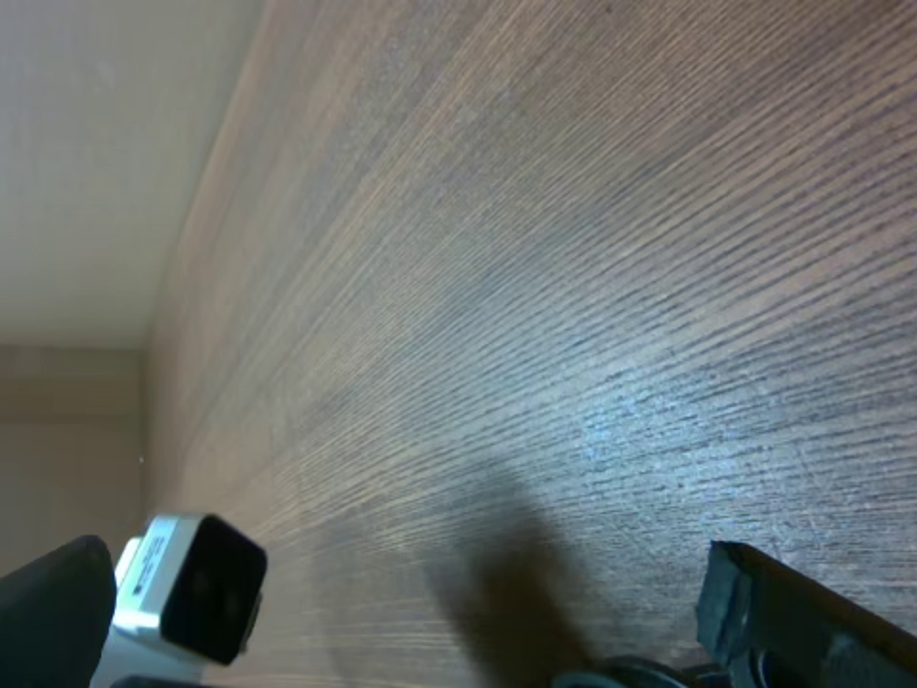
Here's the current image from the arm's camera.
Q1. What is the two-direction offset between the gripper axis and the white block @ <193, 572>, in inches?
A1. In the end effector's frame, pointing the fingers straight at the white block @ <193, 572> calls for a shift of 3.0 in to the left and 3.4 in down.

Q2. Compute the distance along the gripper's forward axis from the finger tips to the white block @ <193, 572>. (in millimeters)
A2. Only counting the approach direction, the white block @ <193, 572> is forward of the fingertip plane by 85 mm.

